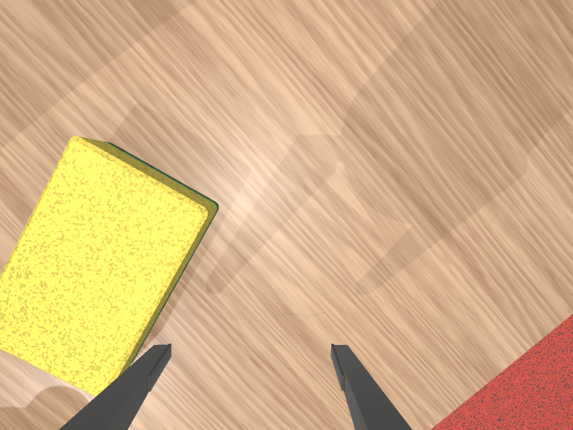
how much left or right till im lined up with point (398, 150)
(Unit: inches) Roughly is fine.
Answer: Roughly 3 in to the right.
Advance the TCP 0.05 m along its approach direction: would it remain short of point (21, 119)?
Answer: nope
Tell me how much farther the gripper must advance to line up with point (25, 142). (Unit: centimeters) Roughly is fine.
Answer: 3 cm ahead.
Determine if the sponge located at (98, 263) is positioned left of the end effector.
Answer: yep
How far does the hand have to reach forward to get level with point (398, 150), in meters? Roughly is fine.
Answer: It's 0.03 m.
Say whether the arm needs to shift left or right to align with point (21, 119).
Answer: Easy: left.
